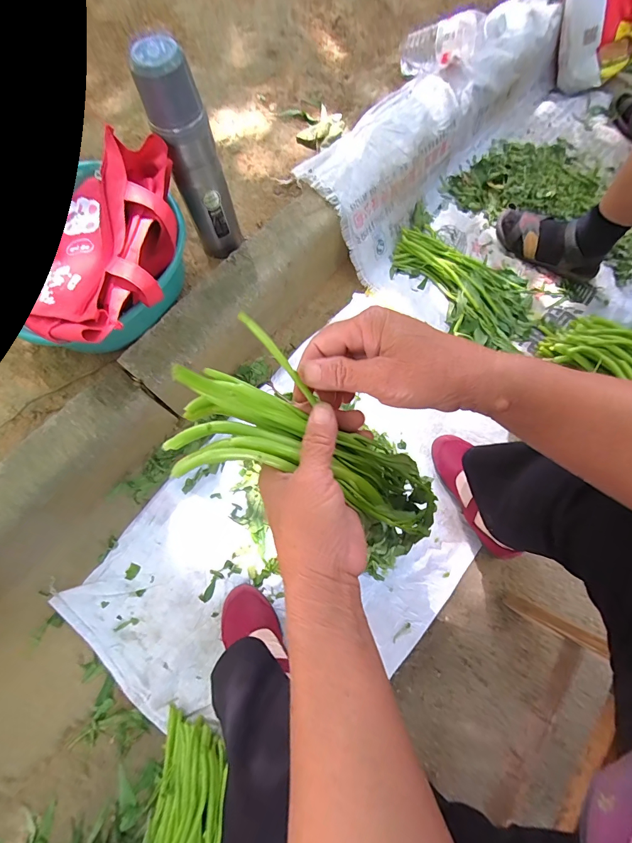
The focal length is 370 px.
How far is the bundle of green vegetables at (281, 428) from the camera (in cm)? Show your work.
Edges: (173, 366), (395, 560)
True size ≈ 22.6 cm
Size in pixels = sqrt((395 - 173)^2 + (560 - 366)^2) = 295 px
Distance from the camera = focal length * true size / size in pixels = 370 * 22.6 / 295 = 28.3 cm
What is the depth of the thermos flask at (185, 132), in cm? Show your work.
Edges: (144, 34), (228, 256)
True size ≈ 34.9 cm
Size in pixels = sqrt((228 - 144)^2 + (256 - 34)^2) = 237 px
Distance from the camera = focal length * true size / size in pixels = 370 * 34.9 / 237 = 54.5 cm
